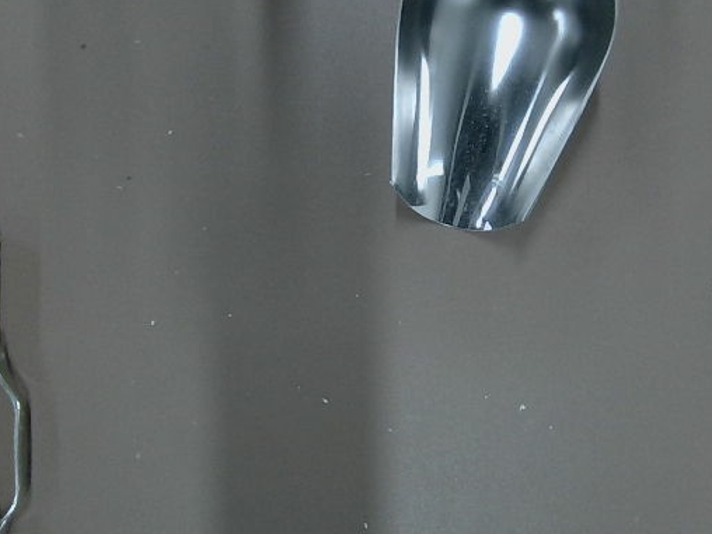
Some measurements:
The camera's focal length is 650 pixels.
From the lens, the spot at (607, 498) is about 0.327 m away.
From the viewpoint of this photo, the spot at (432, 98) is 0.307 m away.
The estimated depth of the spot at (526, 435) from the camera is 0.332 m.
Of the two, the spot at (215, 252) and the spot at (575, 32), the one nearest the camera is the spot at (575, 32).
The camera is separated from the spot at (418, 84) by 0.306 m.
